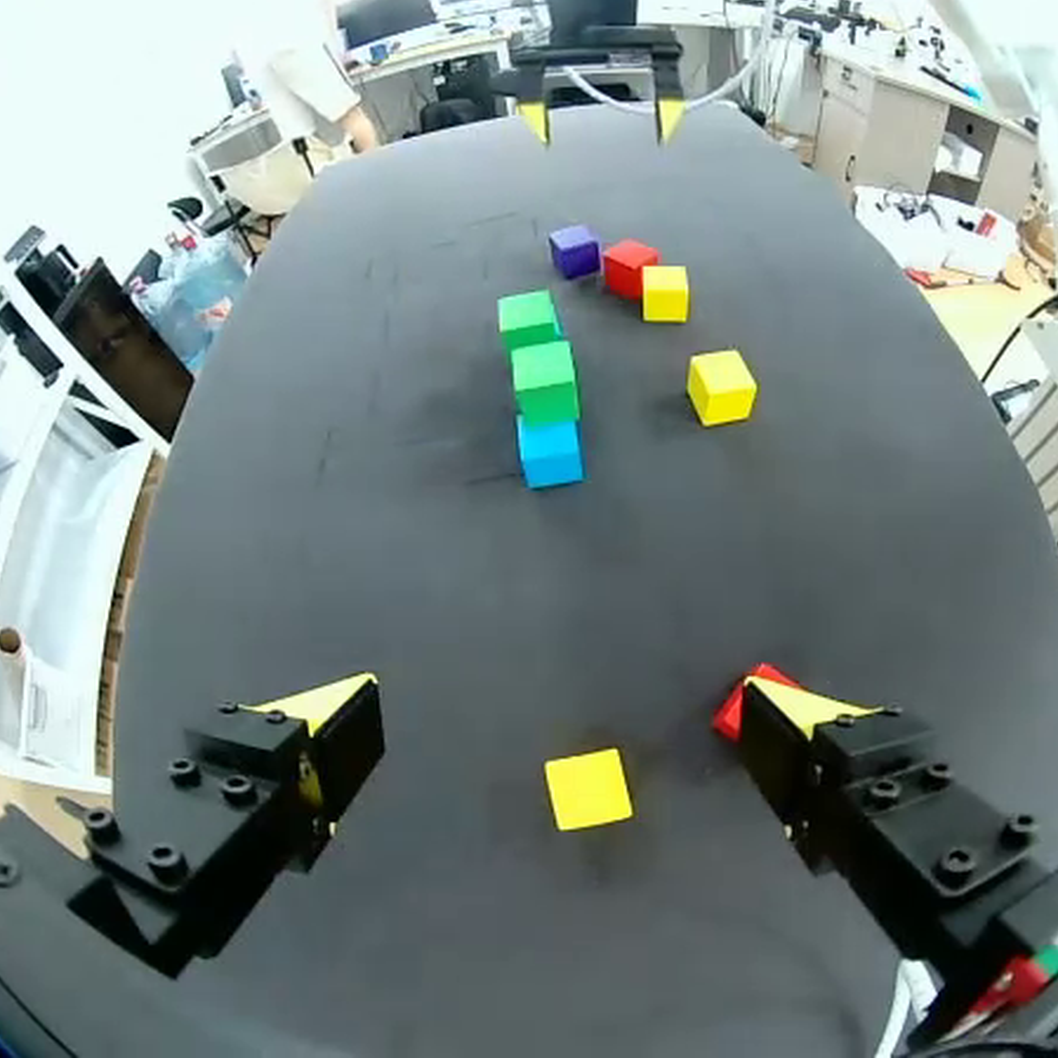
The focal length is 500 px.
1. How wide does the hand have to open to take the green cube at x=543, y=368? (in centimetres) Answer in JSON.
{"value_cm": 3.0}
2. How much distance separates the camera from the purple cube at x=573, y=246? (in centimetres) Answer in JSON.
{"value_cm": 34.0}
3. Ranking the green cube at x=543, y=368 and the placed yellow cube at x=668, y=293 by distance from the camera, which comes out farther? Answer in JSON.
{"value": "placed yellow cube"}
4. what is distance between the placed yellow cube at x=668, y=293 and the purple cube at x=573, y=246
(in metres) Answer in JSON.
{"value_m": 0.088}
